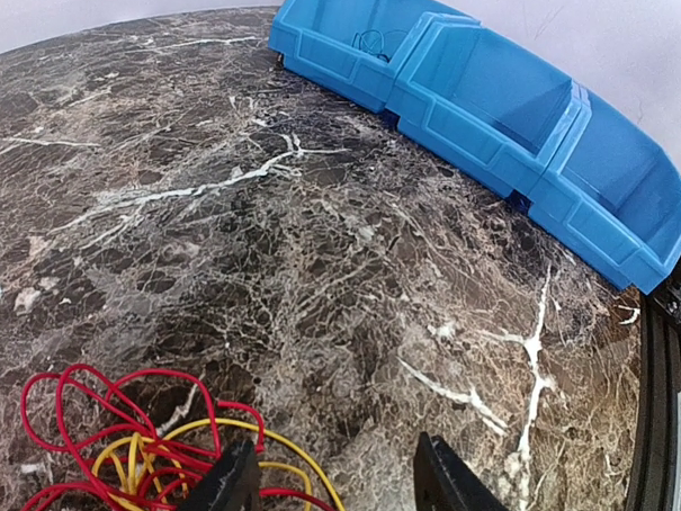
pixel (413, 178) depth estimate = 31 centimeters
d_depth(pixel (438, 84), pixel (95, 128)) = 16 centimeters
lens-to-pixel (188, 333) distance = 17 centimeters
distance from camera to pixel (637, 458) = 18 centimeters
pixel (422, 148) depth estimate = 35 centimeters
